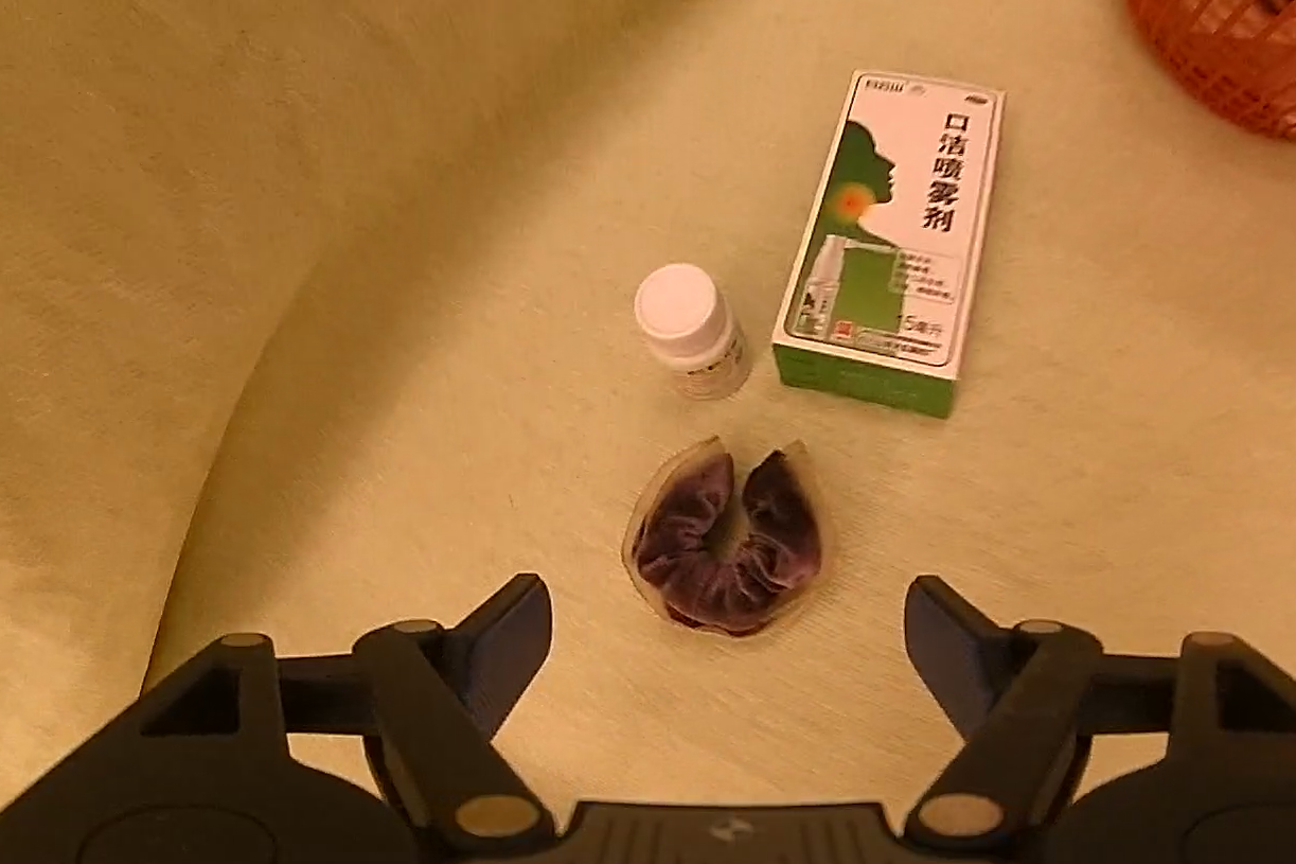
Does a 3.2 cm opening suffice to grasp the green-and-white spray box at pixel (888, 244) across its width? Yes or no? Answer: no
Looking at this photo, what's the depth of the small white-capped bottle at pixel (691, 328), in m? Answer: 0.204 m
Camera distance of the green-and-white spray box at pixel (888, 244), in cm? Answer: 21.9 cm
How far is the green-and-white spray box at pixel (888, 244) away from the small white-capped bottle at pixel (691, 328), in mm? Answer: 63 mm
